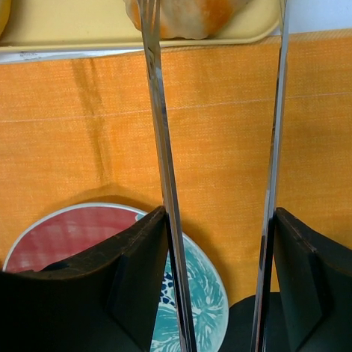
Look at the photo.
(1) Please report the distance between the fingertips and the bread roll located at column 188, row 8.
Solution: Roughly 145 millimetres
(2) Would you need to slide right to line up with the yellow tray located at column 57, row 27? Yes or no?
Solution: No
(3) How far forward is the yellow tray located at column 57, row 27, measured from the fingertips along where the gripper points?
Solution: Roughly 160 millimetres
